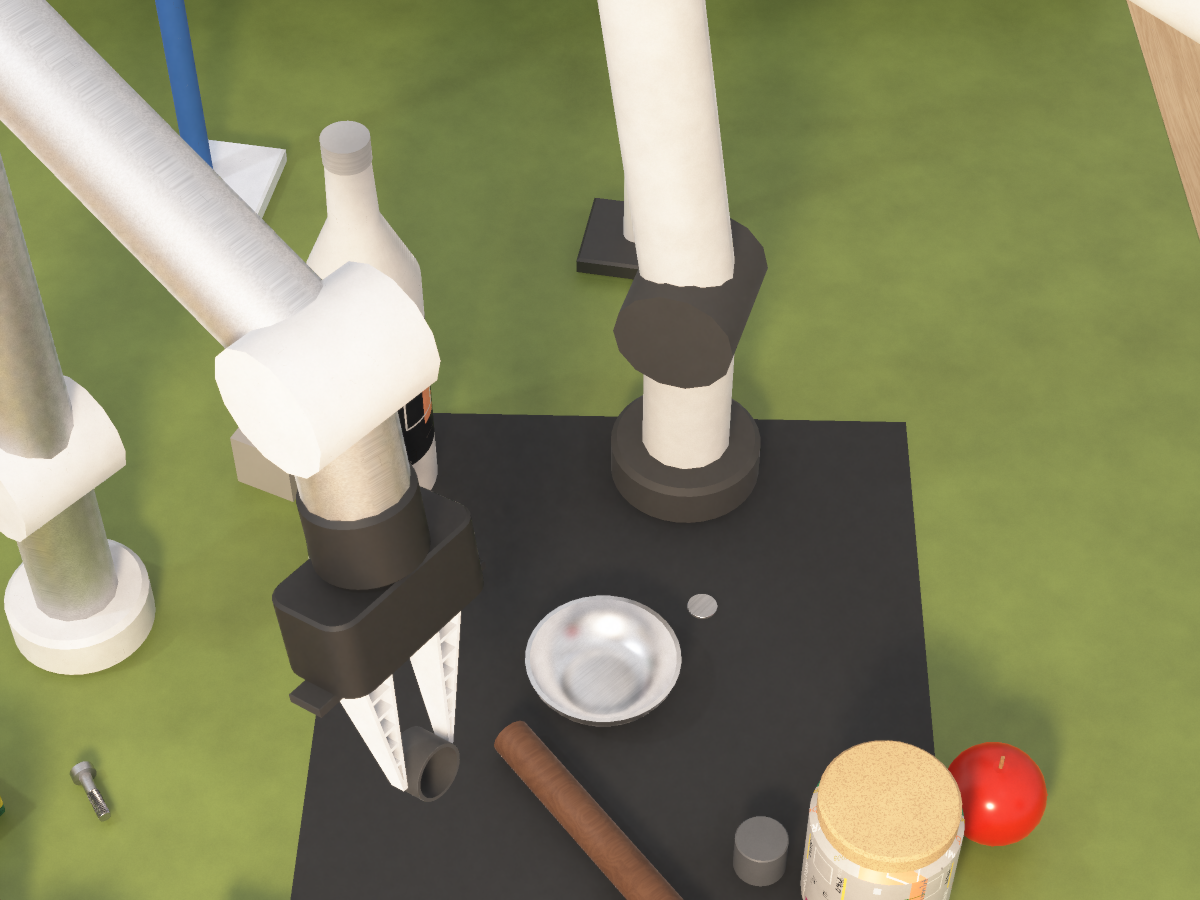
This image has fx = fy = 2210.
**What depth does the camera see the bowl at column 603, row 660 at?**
The depth is 1.42 m.

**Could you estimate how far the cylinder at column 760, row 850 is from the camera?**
About 1.30 m from the camera.

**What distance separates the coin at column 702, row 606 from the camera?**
1.45 m.

